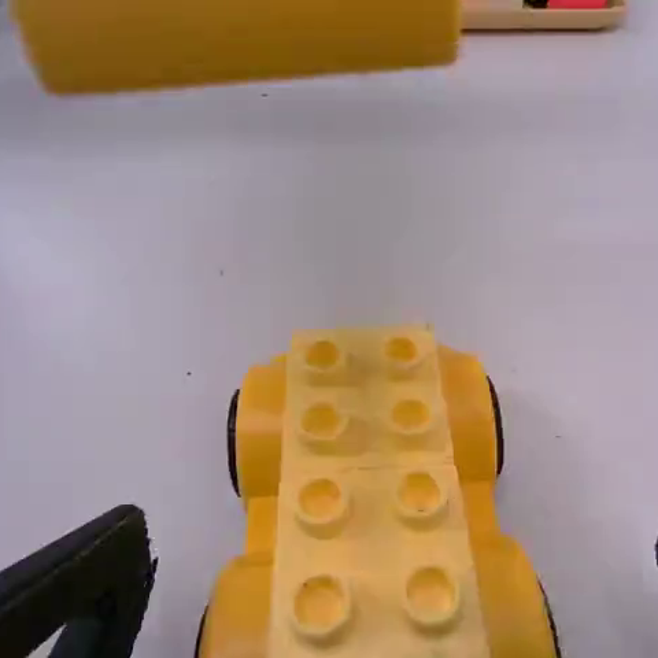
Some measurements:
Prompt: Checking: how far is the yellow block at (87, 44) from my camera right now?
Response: It's roughly 3.9 centimeters from the lens.

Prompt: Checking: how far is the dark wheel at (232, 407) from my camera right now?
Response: It's roughly 12.3 centimeters from the lens.

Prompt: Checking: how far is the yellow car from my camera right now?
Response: It's roughly 8.5 centimeters from the lens.

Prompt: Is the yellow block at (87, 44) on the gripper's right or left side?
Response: Pretty sure it's left.

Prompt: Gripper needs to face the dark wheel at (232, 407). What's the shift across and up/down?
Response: Move the gripper 4.0 centimeters left and 0.4 centimeters up.

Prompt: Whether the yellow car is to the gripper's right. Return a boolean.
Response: True

